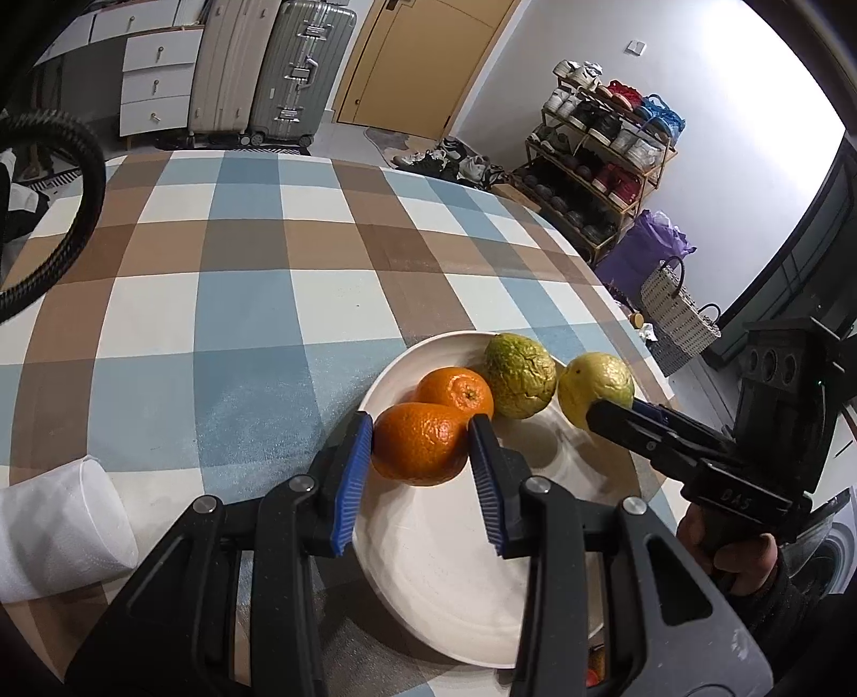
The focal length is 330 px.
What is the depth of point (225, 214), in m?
0.26
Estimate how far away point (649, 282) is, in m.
1.10
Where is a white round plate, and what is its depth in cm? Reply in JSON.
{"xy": [427, 555], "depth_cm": 15.1}
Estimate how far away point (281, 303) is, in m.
0.23
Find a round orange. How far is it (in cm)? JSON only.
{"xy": [459, 388], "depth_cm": 18.2}
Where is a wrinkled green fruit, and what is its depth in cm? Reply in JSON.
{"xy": [519, 376], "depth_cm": 20.3}
